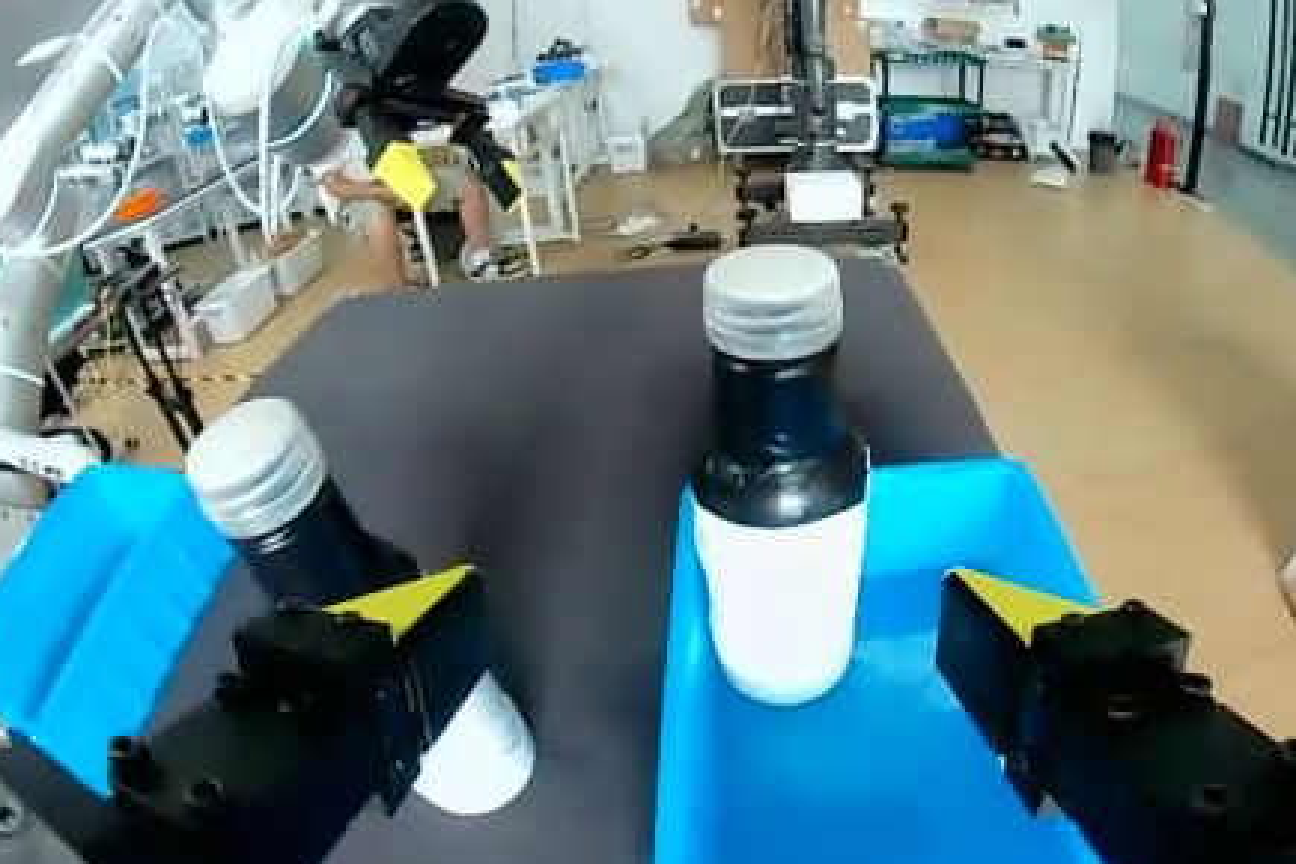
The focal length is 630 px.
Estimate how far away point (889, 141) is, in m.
3.668
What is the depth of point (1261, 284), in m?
2.165
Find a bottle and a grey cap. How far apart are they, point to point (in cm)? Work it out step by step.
Bottle: pixel (779, 484), depth ≈ 19.3 cm
Grey cap: pixel (770, 302), depth ≈ 17.0 cm
Gap in the image plane ≈ 5.4 cm
Depth gap = 19.3 − 17.0 = 2.3 cm
Straight-line distance = √(gap in the image plane² + depth gap²) = √(5.4² + 2.3²) = 5.9 cm
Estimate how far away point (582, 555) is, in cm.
34.9
